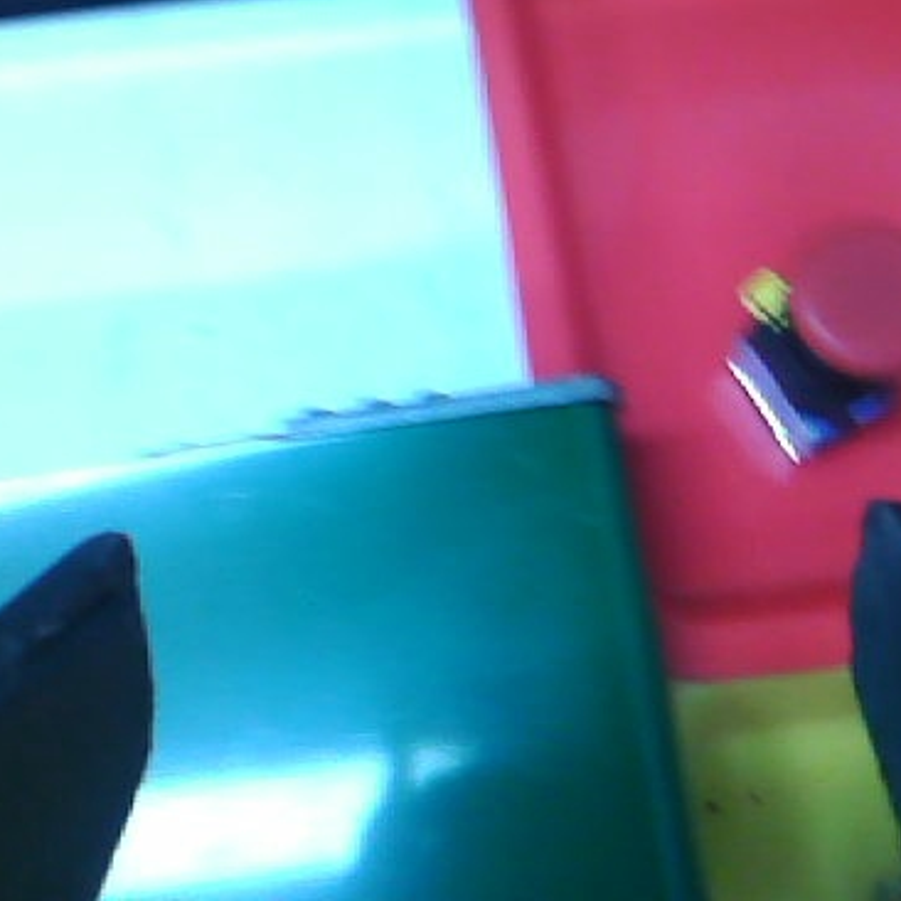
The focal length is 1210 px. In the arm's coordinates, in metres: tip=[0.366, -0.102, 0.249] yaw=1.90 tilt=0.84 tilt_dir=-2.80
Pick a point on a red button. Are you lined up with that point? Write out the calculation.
Red button: pixel (870, 291)
Where the gripper would land, going straight down: (523, 784)
Gap right in the image ≈ 0.085 m
Gap up in the image ≈ 0.106 m
Image right, in the arm's axes = (cos(yaw), sin(yaw)) = (cos(1.90), sin(1.90)) = (-0.323, 0.946)
Image up, in the arm's axes = (-sin(yaw), cos(yaw)) = (-0.946, -0.323)
Move = gap right × image right + gap up × image up = 0.085 × (-0.323, 0.946) + 0.106 × (-0.946, -0.323) = (-0.128, 0.046) m
New position = tip + move = (0.366, -0.102) + (-0.128, 0.046) = (0.238, -0.056) m
Distance to move = √((-0.128)² + 0.046²) = 0.136 m
Lined up (within 0.02 m)? 0.136 ≥ 0.02, so no
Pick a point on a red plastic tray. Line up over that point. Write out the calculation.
Red plastic tray: pixel (759, 45)
Where the gripper would land, going straight down: (523, 784)
Gap right in the image ≈ 0.084 m
Gap up in the image ≈ 0.233 m
Image right, in the arm's axes = (cos(yaw), sin(yaw)) = (cos(1.90), sin(1.90)) = (-0.323, 0.946)
Image up, in the arm's axes = (-sin(yaw), cos(yaw)) = (-0.946, -0.323)
Move = gap right × image right + gap up × image up = 0.084 × (-0.323, 0.946) + 0.233 × (-0.946, -0.323) = (-0.248, 0.004) m
New position = tip + move = (0.366, -0.102) + (-0.248, 0.004) = (0.118, -0.098) m
Distance to move = √((-0.248)² + 0.004²) = 0.248 m
Lined up already (within 0.02 m)? 0.248 ≥ 0.02, so no
